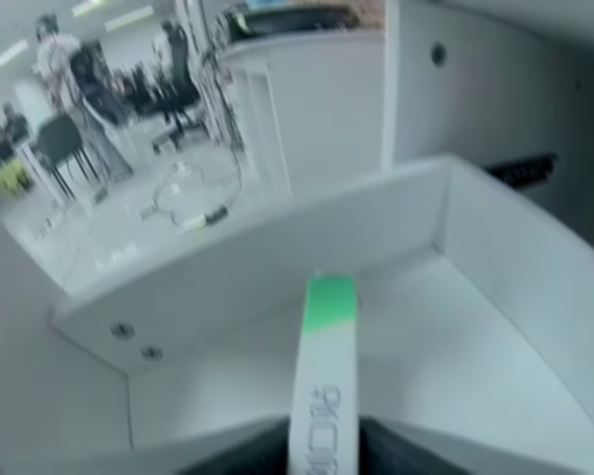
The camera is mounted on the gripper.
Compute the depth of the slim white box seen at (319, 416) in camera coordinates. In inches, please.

3.2 in

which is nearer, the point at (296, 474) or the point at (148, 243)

the point at (296, 474)

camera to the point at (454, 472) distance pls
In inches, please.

1.6 in

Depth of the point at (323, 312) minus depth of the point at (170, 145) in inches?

-89.2 in

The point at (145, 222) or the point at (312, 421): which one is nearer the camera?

the point at (312, 421)

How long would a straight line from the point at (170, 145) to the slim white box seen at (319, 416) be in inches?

108.8 in

